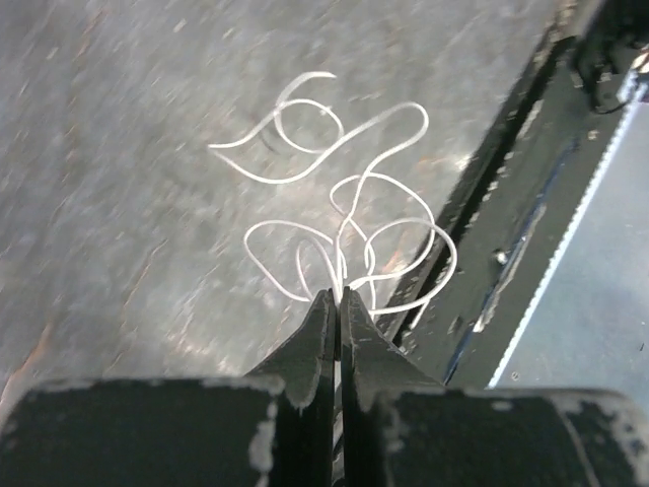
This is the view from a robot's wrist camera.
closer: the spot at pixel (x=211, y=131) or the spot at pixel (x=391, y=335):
The spot at pixel (x=211, y=131)
